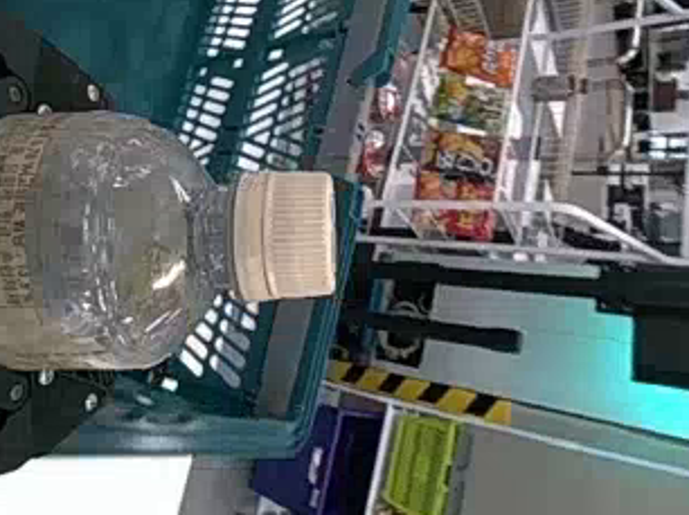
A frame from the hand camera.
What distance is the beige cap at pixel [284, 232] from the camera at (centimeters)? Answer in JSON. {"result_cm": 12.4}
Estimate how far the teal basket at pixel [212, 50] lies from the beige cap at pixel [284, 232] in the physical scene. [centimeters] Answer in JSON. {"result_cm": 42.2}
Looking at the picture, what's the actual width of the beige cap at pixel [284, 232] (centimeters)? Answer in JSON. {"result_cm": 2.5}
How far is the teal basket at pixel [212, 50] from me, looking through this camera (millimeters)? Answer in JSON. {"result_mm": 489}
